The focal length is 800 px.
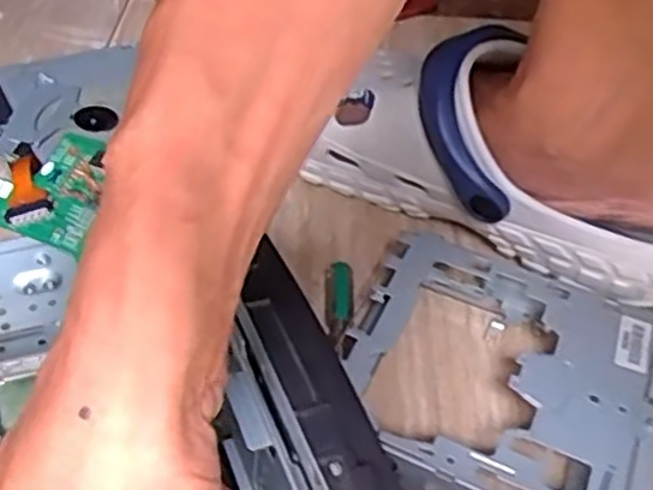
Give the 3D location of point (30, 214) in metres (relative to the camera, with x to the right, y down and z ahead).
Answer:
(-0.112, -0.012, 0.292)

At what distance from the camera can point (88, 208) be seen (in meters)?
0.296

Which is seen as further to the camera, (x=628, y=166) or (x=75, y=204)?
(x=628, y=166)

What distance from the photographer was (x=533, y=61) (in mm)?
390

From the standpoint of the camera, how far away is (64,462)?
0.204 m

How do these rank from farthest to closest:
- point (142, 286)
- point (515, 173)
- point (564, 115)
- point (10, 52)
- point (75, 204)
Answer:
point (10, 52)
point (515, 173)
point (564, 115)
point (75, 204)
point (142, 286)

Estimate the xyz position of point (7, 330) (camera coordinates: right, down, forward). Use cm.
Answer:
(-13.3, 3.6, 31.9)

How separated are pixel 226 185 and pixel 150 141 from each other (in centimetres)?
2.5

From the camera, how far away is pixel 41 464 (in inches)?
8.17

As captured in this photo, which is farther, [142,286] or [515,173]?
[515,173]

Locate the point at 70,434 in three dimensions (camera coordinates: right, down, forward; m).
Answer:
(-0.068, 0.050, 0.203)

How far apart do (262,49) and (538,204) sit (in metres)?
0.259

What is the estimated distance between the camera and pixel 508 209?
44.3 centimetres

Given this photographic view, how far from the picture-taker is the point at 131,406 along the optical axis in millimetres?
197

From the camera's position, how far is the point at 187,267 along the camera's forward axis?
204 millimetres

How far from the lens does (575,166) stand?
414mm

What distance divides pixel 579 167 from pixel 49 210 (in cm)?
25.4

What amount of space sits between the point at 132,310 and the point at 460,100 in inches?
10.88

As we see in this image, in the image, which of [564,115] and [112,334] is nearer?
[112,334]

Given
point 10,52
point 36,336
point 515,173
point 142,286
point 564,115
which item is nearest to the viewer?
point 142,286

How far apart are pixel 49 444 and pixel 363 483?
0.085m

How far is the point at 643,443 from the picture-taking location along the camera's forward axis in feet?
1.196
